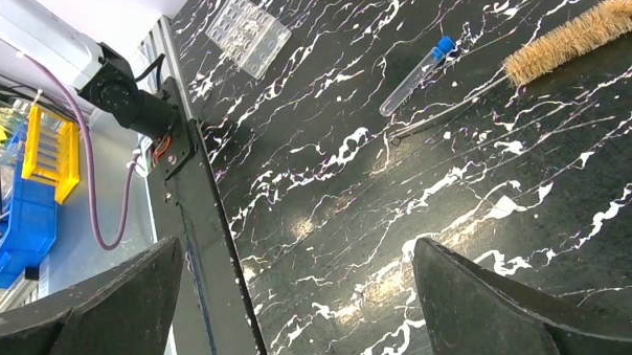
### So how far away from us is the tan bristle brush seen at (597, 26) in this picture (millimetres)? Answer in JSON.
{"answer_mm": 278}

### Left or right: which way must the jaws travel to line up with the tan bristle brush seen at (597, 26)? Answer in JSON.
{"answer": "right"}

